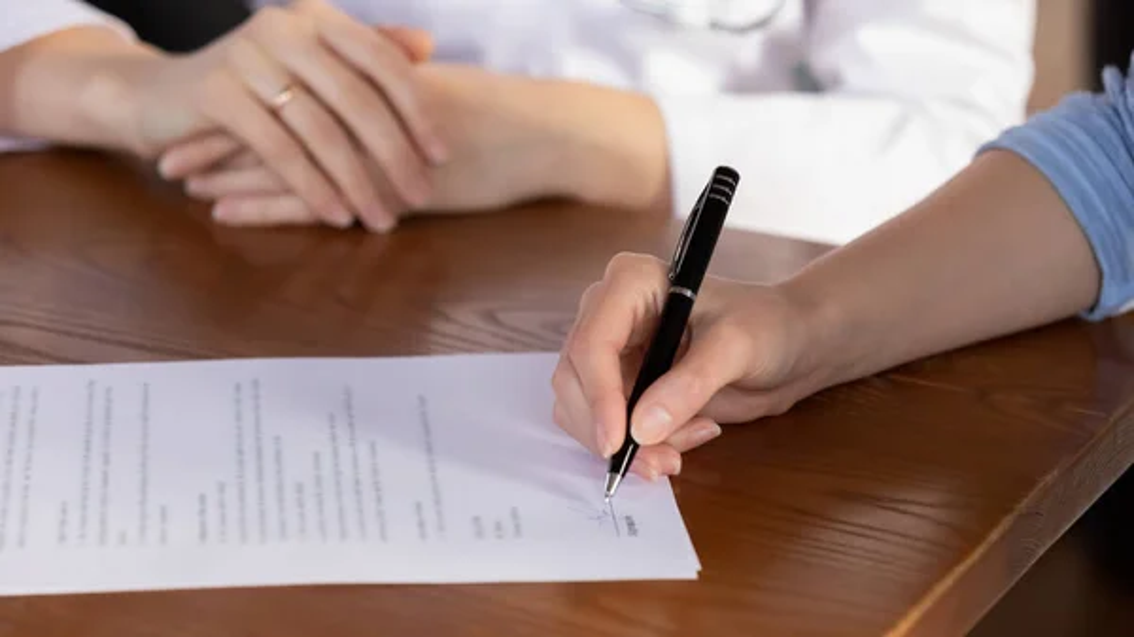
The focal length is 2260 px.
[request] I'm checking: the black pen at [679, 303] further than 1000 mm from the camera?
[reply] no
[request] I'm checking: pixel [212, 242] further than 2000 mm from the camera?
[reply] no
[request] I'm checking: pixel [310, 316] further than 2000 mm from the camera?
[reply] no
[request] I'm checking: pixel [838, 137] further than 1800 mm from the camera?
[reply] no
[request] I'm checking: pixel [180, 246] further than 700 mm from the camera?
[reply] yes
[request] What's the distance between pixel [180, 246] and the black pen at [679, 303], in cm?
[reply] 29.4 cm
